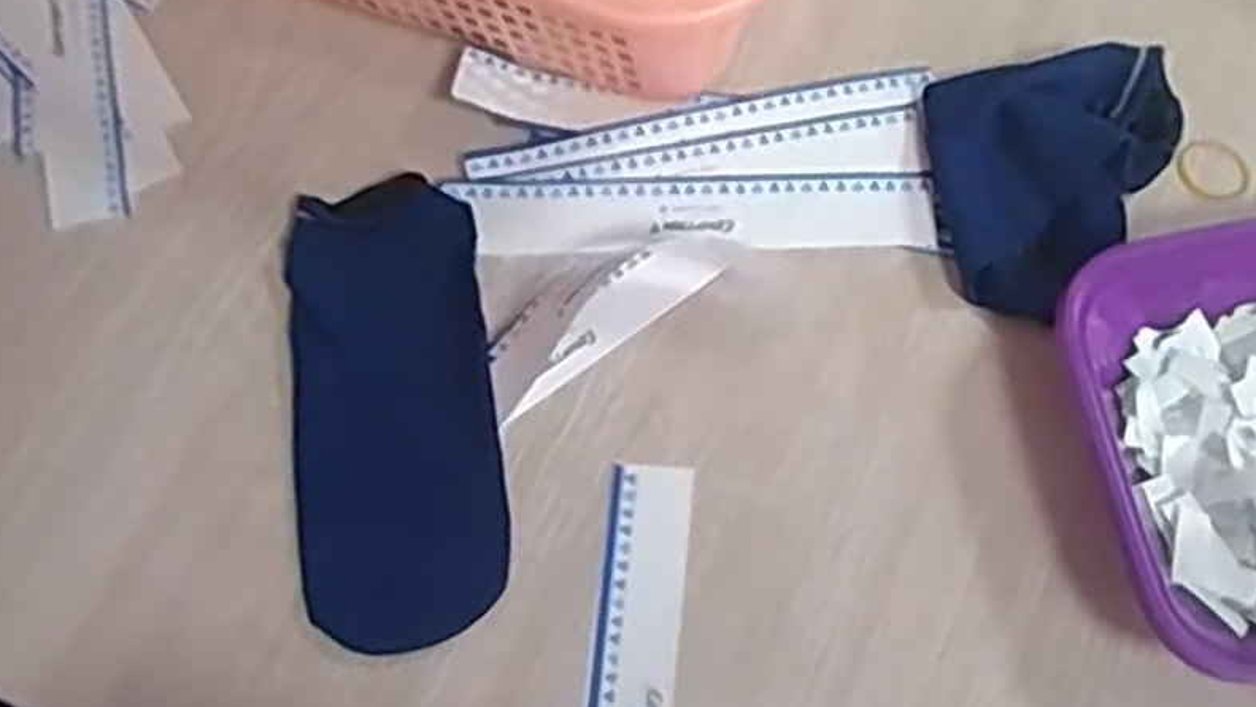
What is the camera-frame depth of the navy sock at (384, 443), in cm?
50.5
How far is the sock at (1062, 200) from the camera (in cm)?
53.4
